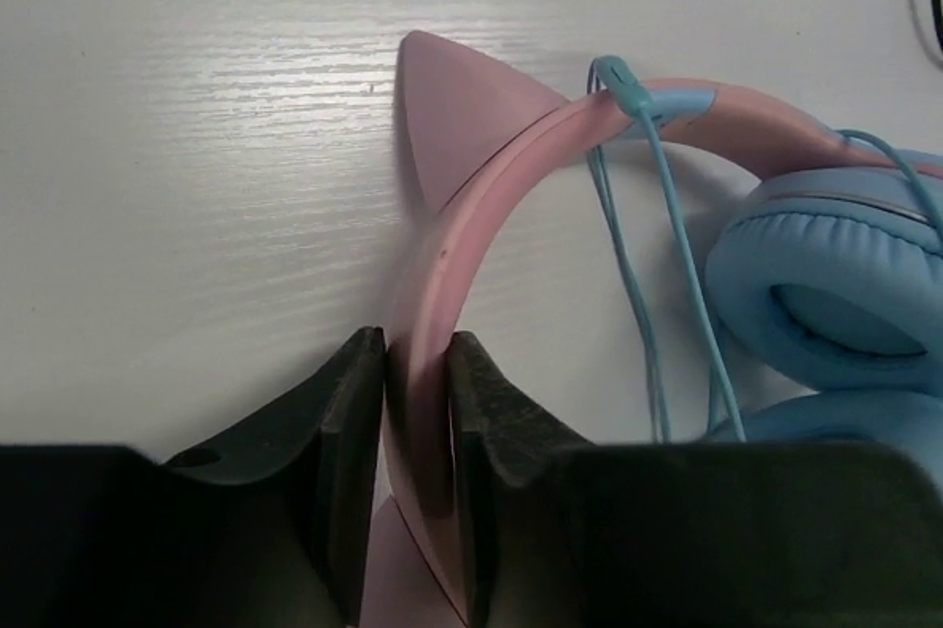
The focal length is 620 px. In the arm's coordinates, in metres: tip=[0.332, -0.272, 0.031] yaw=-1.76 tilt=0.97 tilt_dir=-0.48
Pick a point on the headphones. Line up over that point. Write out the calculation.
Headphones: pixel (824, 272)
Spot straight below the gripper: (414, 340)
Gap right in the picture ≈ 0.102 m
Gap up in the picture ≈ 0.014 m
Picture right, in the arm's axes = (cos(yaw), sin(yaw)) = (cos(-1.76), sin(-1.76)) = (-0.188, -0.982)
Picture up, in the arm's axes = (-sin(yaw), cos(yaw)) = (0.982, -0.188)
Move = gap right · picture right + gap up · picture up = 0.102 · (-0.188, -0.982) + 0.014 · (0.982, -0.188) = (-0.005, -0.103) m
Target = tip + move = (0.332, -0.272) + (-0.005, -0.103) = (0.327, -0.375) m
Distance to move = √((-0.005)² + (-0.103)²) = 0.103 m
Lined up before moving (within 0.02 m)? 0.103 ≥ 0.02, so no
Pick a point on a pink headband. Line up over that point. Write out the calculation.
Pink headband: pixel (488, 129)
Spot straight below the gripper: (414, 340)
Gap right in the picture ≈ 0.021 m
Gap up in the picture ≈ 0.053 m
Picture right, in the arm's axes = (cos(yaw), sin(yaw)) = (cos(-1.76), sin(-1.76)) = (-0.188, -0.982)
Picture up, in the arm's axes = (-sin(yaw), cos(yaw)) = (0.982, -0.188)
Move = gap right · picture right + gap up · picture up = 0.021 · (-0.188, -0.982) + 0.053 · (0.982, -0.188) = (0.048, -0.031) m
Target = tip + move = (0.332, -0.272) + (0.048, -0.031) = (0.380, -0.303) m
Distance to move = √(0.048² + (-0.031)²) = 0.057 m
Lined up before moving (within 0.02 m)? 0.057 ≥ 0.02, so no
